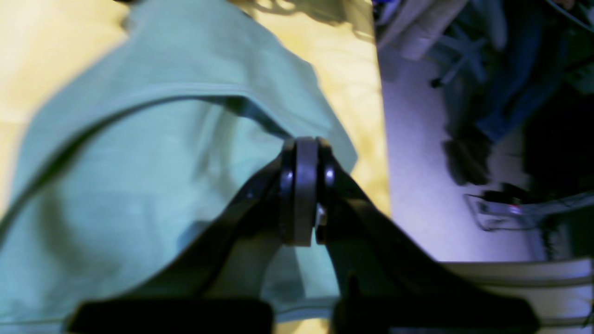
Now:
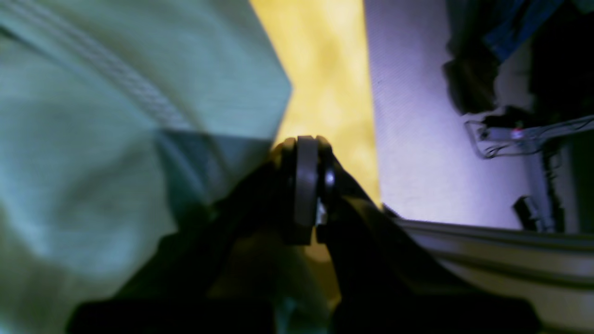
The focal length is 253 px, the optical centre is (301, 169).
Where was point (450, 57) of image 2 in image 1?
[447, 137]
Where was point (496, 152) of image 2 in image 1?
[496, 225]
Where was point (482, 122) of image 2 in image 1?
[481, 197]
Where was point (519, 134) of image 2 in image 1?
[517, 210]
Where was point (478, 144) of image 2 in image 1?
[478, 215]
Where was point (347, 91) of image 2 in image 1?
[377, 164]
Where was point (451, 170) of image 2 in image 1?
[453, 239]
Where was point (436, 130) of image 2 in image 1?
[438, 199]
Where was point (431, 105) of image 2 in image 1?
[432, 177]
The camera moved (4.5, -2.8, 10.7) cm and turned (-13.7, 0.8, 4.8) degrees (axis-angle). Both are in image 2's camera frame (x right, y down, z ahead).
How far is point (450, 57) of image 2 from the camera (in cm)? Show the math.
Match in image 1: (447, 137)
Lens distortion: small
Corrected for the turn = (447, 137) rotated by (13.7, -0.8, -4.8) degrees = (446, 60)
Disparity in x = 446 - 450 = -4 px, too small to triangulate
Estimated depth ≈ 126.0 cm
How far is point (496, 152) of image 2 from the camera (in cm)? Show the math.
Match in image 1: (496, 225)
Lens distortion: small
Corrected for the turn = (496, 225) rotated by (13.7, -0.8, -4.8) degrees = (489, 148)
Disparity in x = 489 - 496 = -7 px, too small to triangulate
Estimated depth ≈ 131.1 cm
